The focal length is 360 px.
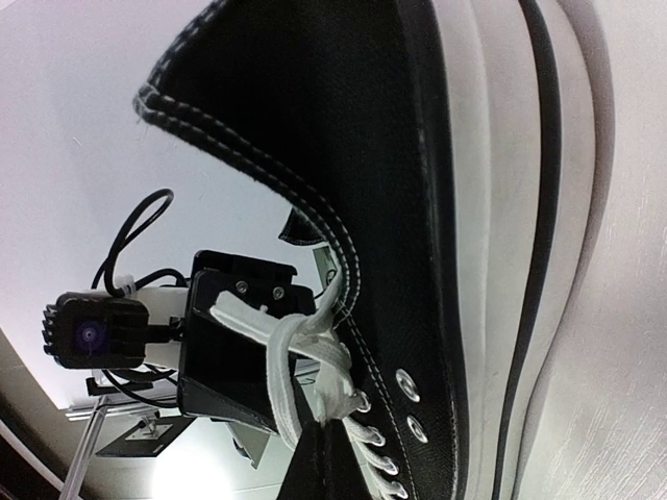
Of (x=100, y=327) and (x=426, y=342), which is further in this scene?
(x=100, y=327)

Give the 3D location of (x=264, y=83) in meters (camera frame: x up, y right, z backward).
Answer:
(0.027, -0.010, -0.054)

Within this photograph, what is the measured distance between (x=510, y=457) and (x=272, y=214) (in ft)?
2.17

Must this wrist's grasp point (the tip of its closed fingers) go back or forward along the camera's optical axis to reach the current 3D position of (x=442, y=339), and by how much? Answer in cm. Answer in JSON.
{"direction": "back", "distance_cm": 3.4}

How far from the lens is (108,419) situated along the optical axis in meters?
0.86

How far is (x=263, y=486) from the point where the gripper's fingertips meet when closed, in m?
2.02

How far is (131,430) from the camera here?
863 mm

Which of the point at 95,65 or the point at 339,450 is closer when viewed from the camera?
the point at 339,450

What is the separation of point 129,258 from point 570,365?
0.79 metres

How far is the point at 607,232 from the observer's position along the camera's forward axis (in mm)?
48

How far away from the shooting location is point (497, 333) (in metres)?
0.06

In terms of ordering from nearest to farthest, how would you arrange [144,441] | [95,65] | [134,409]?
1. [95,65]
2. [144,441]
3. [134,409]

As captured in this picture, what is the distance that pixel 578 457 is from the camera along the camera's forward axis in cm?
6.1

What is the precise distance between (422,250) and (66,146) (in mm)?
793

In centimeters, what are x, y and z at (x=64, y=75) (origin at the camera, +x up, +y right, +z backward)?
(35.3, -52.8, -53.1)

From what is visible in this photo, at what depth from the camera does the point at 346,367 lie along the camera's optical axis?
0.11 meters

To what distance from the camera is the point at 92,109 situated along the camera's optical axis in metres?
0.57

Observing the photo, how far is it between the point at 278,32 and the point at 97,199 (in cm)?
75.6

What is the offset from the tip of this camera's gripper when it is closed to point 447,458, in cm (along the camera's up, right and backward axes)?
(-0.3, 2.9, 1.5)

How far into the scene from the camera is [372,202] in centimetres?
6.0

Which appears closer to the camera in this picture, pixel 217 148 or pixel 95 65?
pixel 217 148

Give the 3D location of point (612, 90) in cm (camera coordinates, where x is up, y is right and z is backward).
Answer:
(2.4, 4.2, -3.8)

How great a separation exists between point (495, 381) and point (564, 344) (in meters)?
0.02

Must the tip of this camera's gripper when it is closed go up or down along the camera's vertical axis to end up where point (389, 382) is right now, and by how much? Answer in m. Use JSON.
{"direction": "up", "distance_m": 0.018}

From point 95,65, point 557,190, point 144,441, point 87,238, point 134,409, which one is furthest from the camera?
point 134,409

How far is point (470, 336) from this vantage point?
61mm

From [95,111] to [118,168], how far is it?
127 mm
